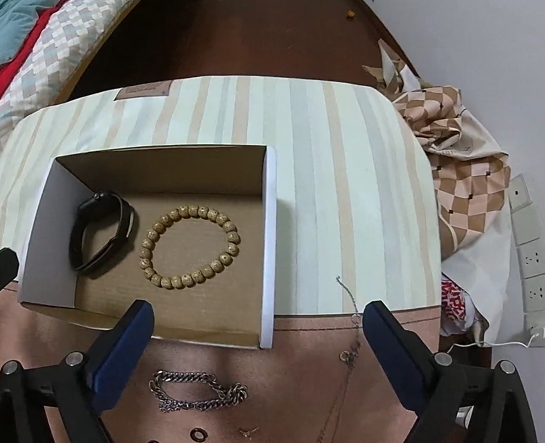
**depth of the surface at x=144, y=239**
~19.9 cm

**i need the depth for the surface at x=430, y=180**
~24.8 cm

**Find the depth of the surface at x=289, y=375.**
~17.7 cm

**The surface at x=414, y=295 is how far from the camera?**
~20.1 cm

**distance from camera to the surface at x=127, y=203?**
~20.1 cm

**Depth of the surface at x=184, y=323 from the viewer?**
~18.5 cm

**The surface at x=207, y=319 — depth?**
~18.8 cm

